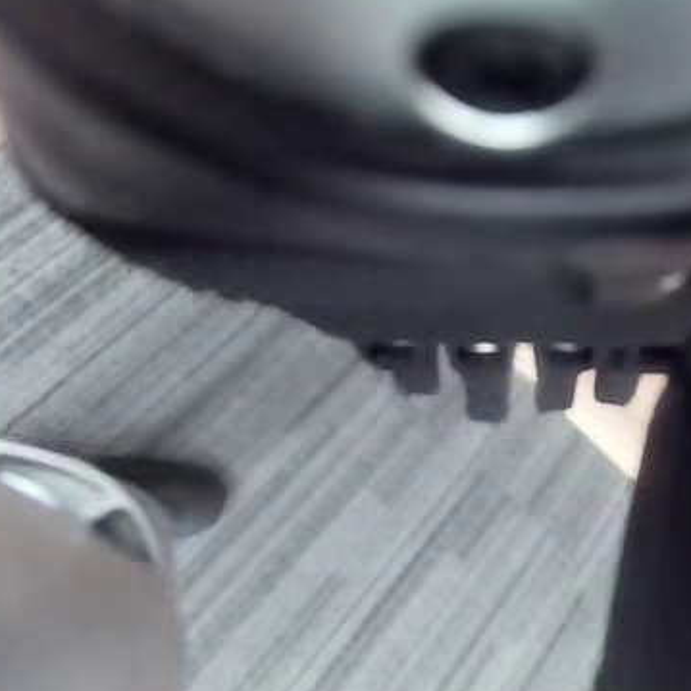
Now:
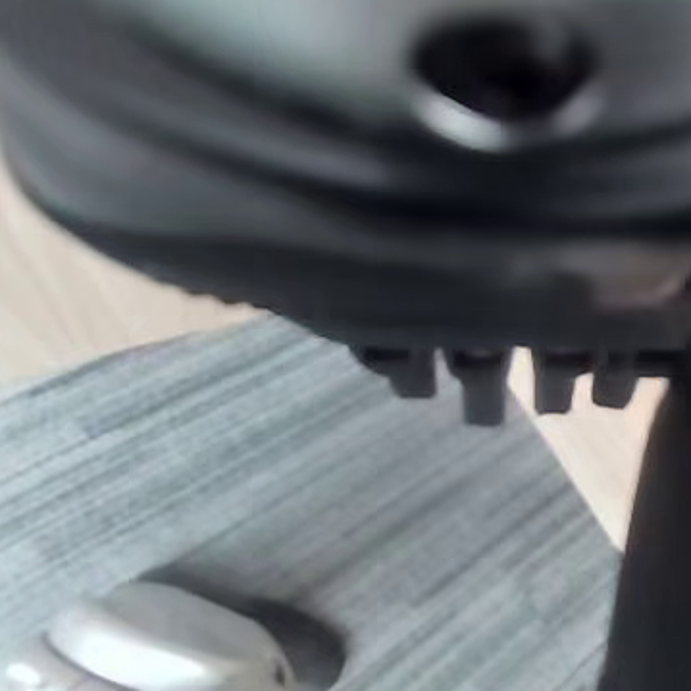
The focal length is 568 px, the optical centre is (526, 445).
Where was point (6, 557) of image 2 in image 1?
out of view
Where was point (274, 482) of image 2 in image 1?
[83, 330]
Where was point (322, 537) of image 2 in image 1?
[159, 378]
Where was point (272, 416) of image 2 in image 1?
[58, 261]
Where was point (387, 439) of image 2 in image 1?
hidden
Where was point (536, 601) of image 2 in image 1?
[412, 401]
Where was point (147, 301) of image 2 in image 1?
out of view
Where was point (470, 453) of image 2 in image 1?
hidden
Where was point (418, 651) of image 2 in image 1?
[300, 469]
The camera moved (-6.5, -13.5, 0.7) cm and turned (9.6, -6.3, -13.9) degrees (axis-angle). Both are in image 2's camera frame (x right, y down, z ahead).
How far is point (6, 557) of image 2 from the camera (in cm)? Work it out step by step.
Match in image 1: out of view, so can't triangulate
Depth by eye ≈ 47.9 cm
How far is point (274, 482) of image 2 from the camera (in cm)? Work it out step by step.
Match in image 1: (83, 330)
Lens distortion: small
Corrected for the turn = (83, 330) rotated by (-9.6, 6.3, 13.9) degrees = (212, 345)
Disparity in y = 345 - 482 = -137 px
Pixels from centre = 345 - 445 = -100 px
Depth = (focal length · move down - pixels from centre · move ahead) / disparity = (568 · (-13.5) - (-100) · 0.7) / (-137) = (-7668 - (-70)) / (-137) = -7598 / (-137) = 55.5 cm
